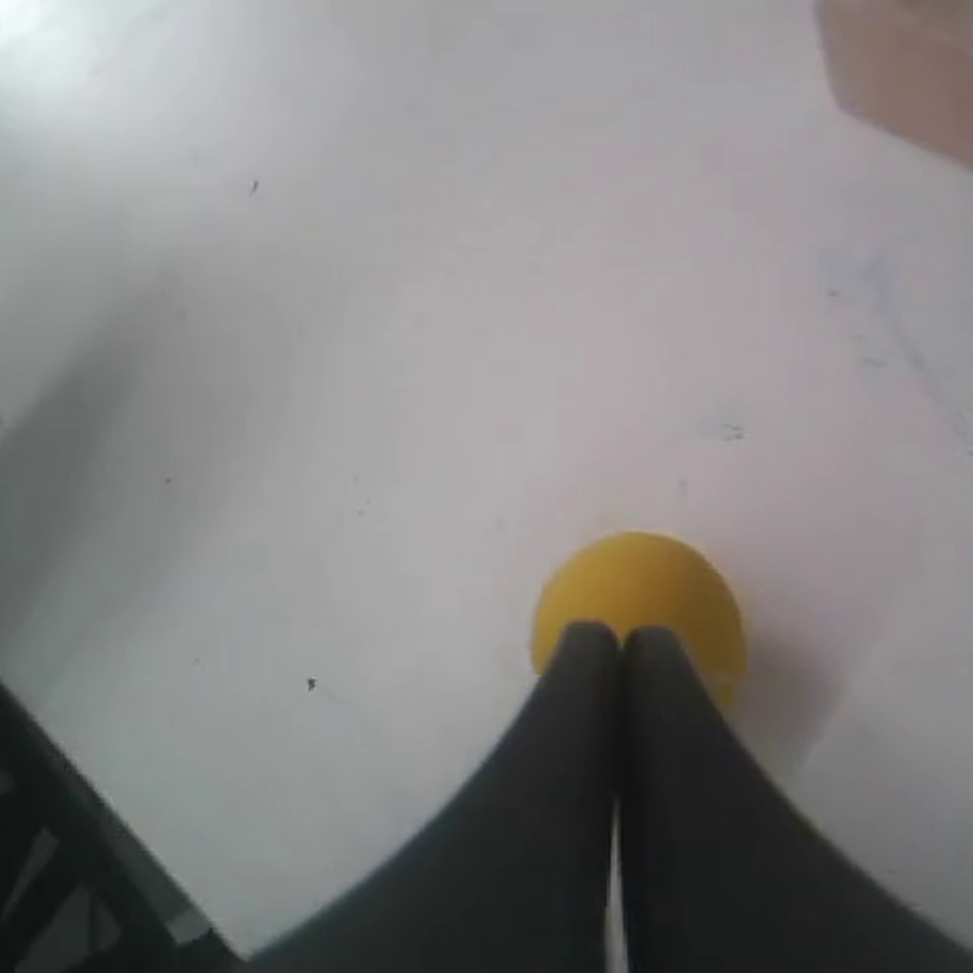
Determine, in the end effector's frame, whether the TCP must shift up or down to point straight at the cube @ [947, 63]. up
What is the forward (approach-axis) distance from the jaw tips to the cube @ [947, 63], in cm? 21.3 cm
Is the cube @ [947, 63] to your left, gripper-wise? no
